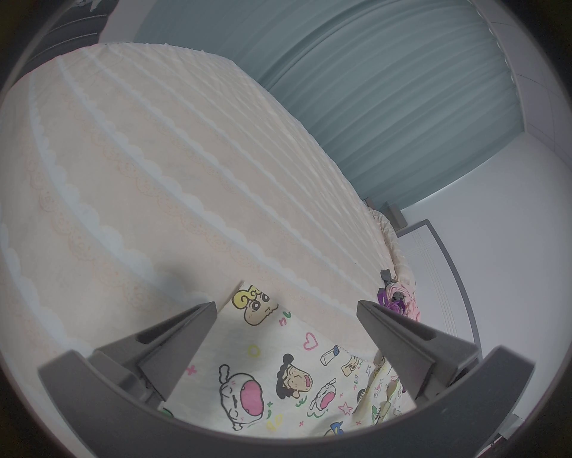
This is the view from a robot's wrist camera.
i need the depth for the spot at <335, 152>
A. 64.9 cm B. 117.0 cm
B. 117.0 cm
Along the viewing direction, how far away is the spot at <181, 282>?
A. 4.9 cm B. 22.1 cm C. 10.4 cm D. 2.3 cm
C. 10.4 cm
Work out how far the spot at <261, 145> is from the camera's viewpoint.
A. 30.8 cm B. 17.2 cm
A. 30.8 cm
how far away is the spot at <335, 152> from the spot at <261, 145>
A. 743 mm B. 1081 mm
B. 1081 mm
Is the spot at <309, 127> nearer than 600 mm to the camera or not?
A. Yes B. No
B. No
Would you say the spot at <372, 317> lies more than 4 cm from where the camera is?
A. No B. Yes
B. Yes
